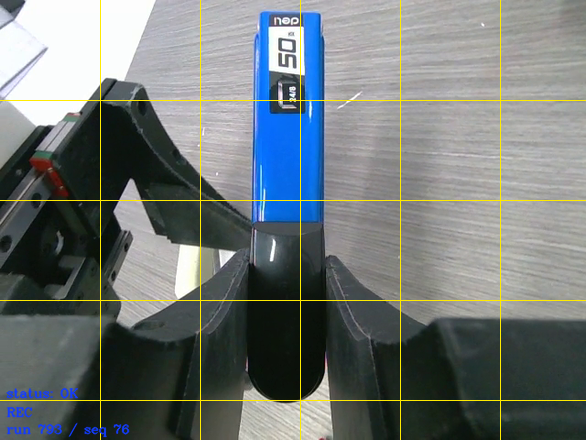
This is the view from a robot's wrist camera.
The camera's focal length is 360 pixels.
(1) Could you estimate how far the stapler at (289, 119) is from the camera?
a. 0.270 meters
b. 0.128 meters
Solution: b.
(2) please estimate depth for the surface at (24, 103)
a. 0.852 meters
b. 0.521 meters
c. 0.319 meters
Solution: b.
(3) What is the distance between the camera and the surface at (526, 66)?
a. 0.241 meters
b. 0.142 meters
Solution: a.
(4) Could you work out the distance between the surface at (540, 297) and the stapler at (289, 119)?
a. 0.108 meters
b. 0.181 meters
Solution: b.
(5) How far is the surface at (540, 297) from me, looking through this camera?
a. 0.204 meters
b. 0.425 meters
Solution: a.
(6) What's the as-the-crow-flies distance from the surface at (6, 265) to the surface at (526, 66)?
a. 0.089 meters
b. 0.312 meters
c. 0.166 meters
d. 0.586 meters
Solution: b.
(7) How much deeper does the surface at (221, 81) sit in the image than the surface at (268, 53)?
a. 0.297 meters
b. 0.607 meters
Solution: a.
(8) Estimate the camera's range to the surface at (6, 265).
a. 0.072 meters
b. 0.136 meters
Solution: b.
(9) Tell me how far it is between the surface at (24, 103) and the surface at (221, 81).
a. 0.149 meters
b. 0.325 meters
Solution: b.
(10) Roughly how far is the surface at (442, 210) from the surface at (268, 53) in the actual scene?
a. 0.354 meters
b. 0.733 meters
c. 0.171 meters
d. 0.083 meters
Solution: c.
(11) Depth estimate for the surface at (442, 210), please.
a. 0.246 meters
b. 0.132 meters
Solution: a.
